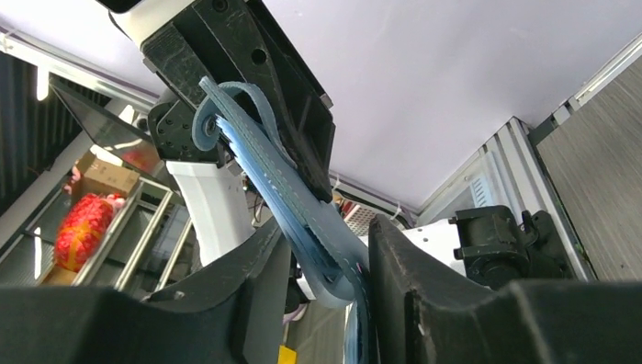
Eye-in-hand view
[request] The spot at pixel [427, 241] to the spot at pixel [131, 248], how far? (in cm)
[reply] approx 401.9cm
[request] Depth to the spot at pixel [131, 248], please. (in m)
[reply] I'd say 3.917m.
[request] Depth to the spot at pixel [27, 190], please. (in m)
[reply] It's 3.818m away.
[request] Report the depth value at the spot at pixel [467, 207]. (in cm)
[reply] The depth is 70.0cm.
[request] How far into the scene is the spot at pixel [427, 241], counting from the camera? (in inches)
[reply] The spot at pixel [427, 241] sits about 17.6in away.
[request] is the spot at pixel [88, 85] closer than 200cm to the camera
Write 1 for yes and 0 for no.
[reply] 1
